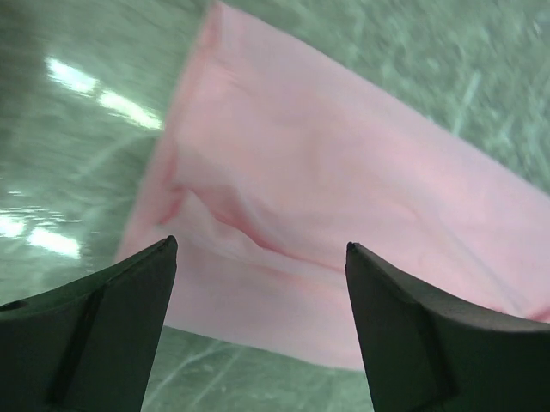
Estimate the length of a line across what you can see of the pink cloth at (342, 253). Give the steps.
Real size ≈ 22.2 cm
Endpoints: (299, 357), (405, 105)
Apparent size = sqrt((405 - 299)^2 + (357 - 105)^2) = 273 px
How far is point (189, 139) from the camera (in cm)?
21.4
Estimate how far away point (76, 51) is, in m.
0.184
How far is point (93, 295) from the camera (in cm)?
8.4
